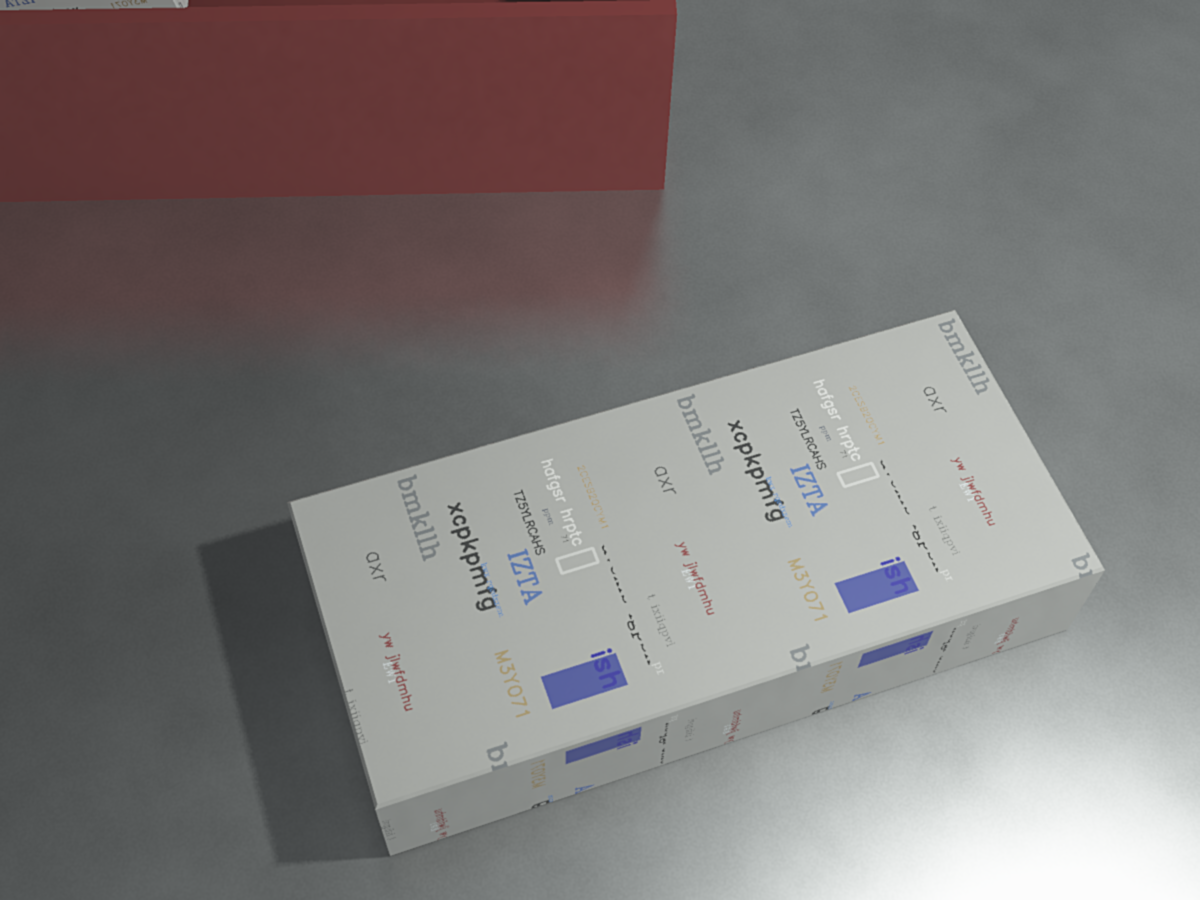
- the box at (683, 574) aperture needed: 3.6 in
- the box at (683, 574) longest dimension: 7.5 in
